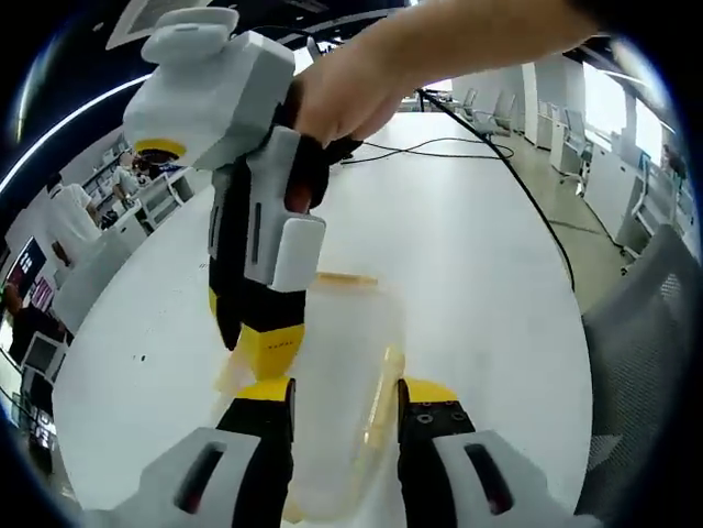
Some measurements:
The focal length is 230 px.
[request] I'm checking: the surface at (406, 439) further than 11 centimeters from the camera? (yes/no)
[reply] No.
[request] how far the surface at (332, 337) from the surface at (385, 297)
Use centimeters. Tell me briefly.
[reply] About 7.3 centimeters.
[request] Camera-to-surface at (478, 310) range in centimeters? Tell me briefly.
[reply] 21.6 centimeters or so.
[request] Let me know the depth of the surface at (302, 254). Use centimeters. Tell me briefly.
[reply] Roughly 9.5 centimeters.
